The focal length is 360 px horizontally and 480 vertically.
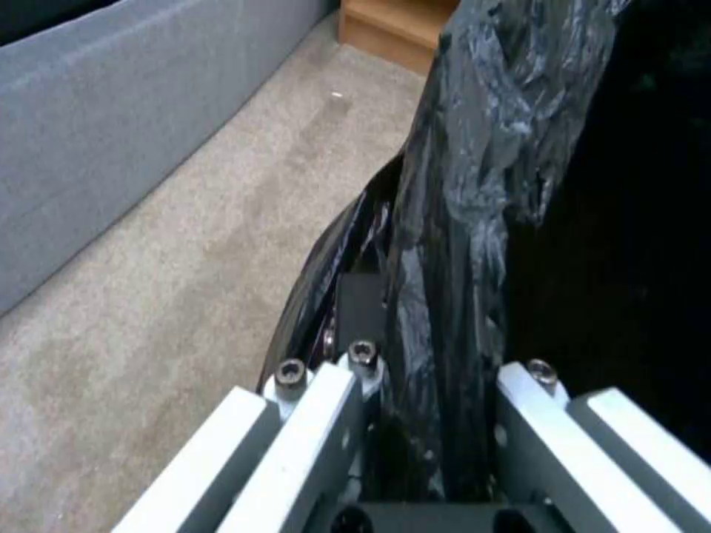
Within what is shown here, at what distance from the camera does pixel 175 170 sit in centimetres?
55.6

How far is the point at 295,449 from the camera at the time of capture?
7.4 cm

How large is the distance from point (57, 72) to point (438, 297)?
45.2 centimetres

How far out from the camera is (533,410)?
0.080 meters

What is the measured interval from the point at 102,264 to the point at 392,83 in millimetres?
639

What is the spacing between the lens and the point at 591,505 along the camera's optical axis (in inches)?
2.45

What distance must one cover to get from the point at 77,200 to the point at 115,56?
13.4cm

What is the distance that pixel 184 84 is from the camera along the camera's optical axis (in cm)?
52.1

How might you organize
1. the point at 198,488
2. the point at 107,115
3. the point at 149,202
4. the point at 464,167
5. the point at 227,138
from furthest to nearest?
the point at 227,138
the point at 149,202
the point at 107,115
the point at 464,167
the point at 198,488

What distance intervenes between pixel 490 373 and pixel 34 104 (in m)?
0.462

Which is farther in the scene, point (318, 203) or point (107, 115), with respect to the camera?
point (318, 203)

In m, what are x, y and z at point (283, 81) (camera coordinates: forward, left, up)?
(0.755, 0.148, 0.290)

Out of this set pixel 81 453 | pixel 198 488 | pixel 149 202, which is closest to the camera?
pixel 198 488

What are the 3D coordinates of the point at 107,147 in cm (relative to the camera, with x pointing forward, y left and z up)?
(43.7, 30.1, 10.8)

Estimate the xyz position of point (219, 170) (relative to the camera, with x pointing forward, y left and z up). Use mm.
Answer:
(575, 214, 114)

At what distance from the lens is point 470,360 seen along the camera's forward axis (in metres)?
0.085

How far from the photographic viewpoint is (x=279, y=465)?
71 mm

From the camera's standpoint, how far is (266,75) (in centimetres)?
72.8

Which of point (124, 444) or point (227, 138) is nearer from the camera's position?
point (124, 444)

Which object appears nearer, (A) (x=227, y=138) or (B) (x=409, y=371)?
(B) (x=409, y=371)

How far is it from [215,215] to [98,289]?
0.162 metres

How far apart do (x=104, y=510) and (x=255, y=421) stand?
13.03 inches

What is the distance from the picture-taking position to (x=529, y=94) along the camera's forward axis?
9.3cm
